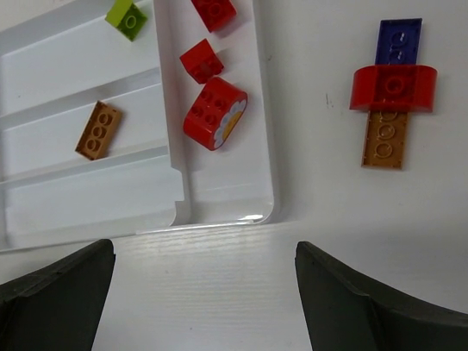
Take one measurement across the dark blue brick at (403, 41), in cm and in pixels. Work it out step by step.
Real size: about 3.1 cm
Edges: (379, 39), (418, 43)
Size in pixels = sqrt((418 - 379)^2 + (43 - 39)^2) = 39 px
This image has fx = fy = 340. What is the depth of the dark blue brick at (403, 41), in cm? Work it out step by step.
Distance from the camera = focal length * real size / size in pixels = 340 * 3.1 / 39 = 27.0 cm
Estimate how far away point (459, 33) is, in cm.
27.9
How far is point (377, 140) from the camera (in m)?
0.289
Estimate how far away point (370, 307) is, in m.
0.078
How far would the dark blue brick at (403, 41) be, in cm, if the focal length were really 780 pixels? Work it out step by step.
Distance from the camera = focal length * real size / size in pixels = 780 * 3.1 / 39 = 62.0 cm
